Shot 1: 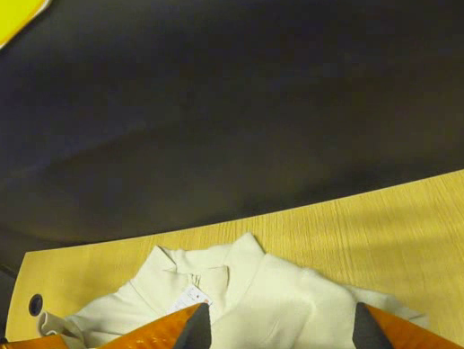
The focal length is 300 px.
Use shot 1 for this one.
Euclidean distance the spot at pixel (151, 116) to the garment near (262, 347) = 29.1 cm
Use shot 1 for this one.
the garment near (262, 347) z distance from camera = 23.0 cm
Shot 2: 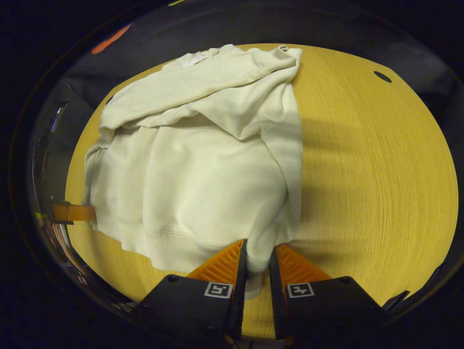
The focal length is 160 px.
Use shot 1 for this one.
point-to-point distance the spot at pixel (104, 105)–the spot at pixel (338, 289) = 33.1 cm
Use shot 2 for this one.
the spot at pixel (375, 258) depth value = 9.1 cm
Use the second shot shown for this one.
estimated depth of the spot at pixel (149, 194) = 15.5 cm
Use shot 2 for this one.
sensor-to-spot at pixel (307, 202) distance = 13.7 cm
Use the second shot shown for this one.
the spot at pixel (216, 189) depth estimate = 14.9 cm
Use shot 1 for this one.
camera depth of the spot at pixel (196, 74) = 26.2 cm
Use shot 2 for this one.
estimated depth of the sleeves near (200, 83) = 21.3 cm
